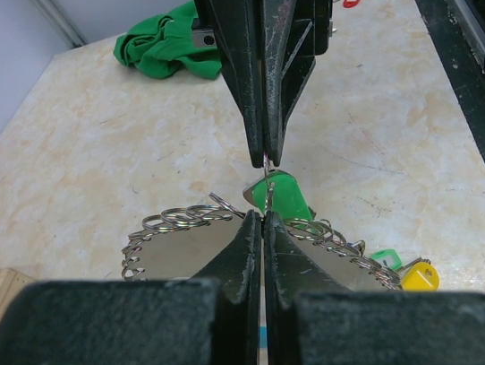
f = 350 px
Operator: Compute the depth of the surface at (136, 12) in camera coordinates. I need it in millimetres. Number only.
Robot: 758
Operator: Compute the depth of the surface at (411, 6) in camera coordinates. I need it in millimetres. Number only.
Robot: 442
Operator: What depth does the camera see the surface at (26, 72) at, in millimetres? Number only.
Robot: 712
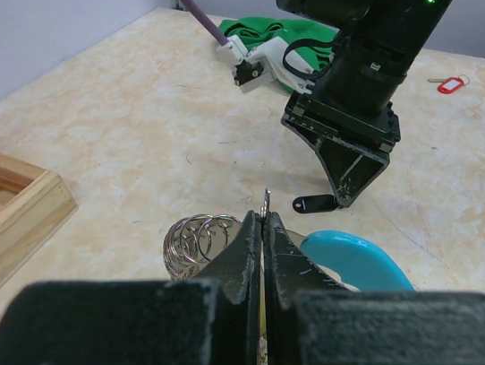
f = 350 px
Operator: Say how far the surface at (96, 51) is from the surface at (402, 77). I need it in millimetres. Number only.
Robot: 582
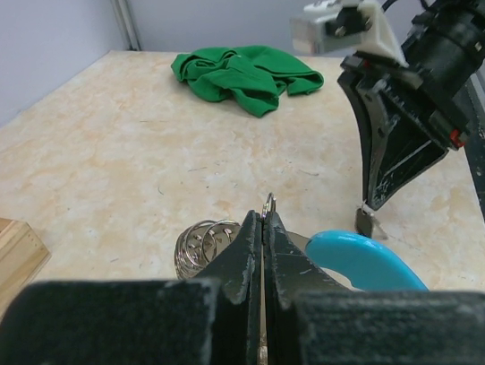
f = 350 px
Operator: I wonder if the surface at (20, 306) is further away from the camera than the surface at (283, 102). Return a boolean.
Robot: False
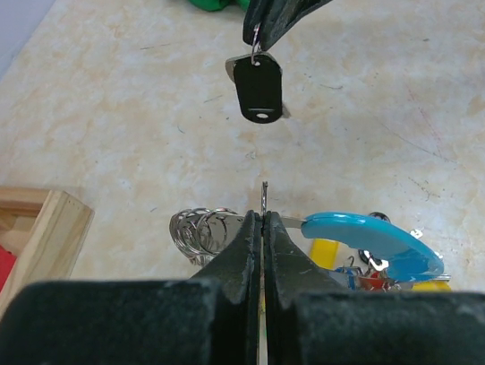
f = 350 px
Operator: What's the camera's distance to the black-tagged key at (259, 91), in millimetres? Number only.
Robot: 155
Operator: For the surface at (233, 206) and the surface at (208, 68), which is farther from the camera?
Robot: surface at (208, 68)
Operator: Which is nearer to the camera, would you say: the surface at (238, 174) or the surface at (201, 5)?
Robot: surface at (238, 174)
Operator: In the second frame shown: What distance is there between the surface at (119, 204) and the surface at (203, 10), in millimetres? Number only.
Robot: 630
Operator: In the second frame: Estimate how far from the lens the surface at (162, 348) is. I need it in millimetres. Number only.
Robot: 31
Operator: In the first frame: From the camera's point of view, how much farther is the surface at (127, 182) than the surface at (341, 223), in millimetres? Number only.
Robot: 136
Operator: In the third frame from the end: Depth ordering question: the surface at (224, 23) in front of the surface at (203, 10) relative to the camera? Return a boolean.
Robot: True
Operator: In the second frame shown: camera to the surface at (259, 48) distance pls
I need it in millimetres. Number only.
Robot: 292
